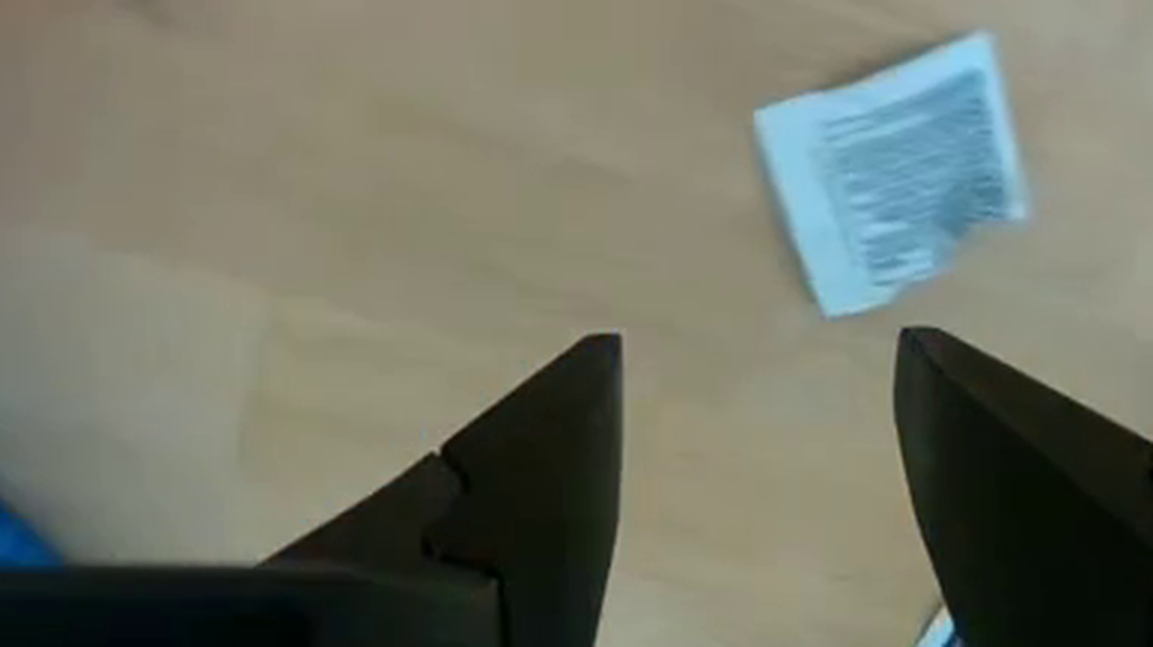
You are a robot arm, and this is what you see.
(1) Looking at the white wipe packet at x=892, y=165, how wide is it?
Solution: 5.0 cm.
(2) The white wipe packet at x=892, y=165 — depth?
Solution: 19.9 cm.
